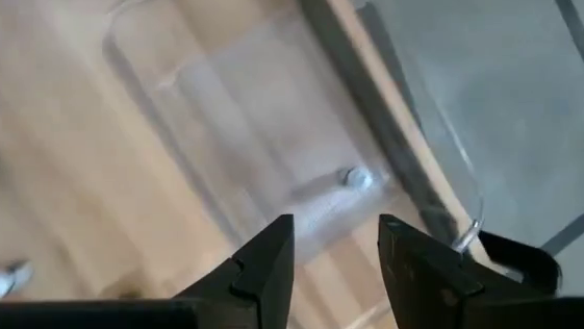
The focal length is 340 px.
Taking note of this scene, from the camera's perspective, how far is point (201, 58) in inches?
11.58

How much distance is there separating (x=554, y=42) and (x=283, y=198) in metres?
1.54

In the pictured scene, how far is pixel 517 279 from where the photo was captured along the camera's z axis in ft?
1.09

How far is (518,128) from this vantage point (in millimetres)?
1283

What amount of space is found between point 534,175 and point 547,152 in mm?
108

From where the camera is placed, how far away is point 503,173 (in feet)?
4.17

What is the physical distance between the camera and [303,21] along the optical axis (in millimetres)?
307

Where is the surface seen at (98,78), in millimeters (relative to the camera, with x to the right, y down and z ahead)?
(-158, -70, 281)

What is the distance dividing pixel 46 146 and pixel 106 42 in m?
0.10

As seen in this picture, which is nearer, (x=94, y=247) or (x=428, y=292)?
(x=428, y=292)

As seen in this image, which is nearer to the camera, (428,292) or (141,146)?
(428,292)

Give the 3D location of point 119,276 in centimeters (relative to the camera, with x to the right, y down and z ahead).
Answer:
(-14.5, 9.4, 28.5)

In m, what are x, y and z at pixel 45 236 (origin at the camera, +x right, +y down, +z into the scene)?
(-0.199, 0.058, 0.276)

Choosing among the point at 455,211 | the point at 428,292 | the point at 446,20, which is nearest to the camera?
the point at 428,292

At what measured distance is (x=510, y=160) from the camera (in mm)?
1278

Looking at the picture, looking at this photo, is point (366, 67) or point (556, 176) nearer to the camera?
point (366, 67)

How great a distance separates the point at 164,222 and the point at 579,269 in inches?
66.86

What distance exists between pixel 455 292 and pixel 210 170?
0.849 feet

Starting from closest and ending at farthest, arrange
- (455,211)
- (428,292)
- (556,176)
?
(428,292) → (455,211) → (556,176)

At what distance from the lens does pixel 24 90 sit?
27.3 centimetres

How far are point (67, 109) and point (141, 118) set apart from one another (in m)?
0.06

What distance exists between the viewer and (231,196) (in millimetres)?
300

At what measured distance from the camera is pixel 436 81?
4.009 feet
